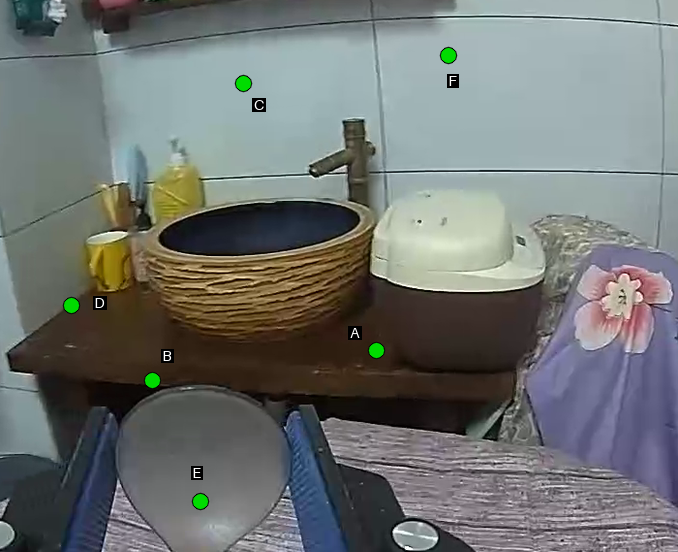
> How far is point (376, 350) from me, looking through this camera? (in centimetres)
83.5
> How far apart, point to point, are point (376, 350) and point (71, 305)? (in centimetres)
60.6
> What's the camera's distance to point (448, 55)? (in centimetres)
107.8
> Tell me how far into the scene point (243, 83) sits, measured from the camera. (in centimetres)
113.9
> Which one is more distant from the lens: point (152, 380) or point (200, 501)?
point (152, 380)
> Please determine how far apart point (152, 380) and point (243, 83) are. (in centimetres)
62.8
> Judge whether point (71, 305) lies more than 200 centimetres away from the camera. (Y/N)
N
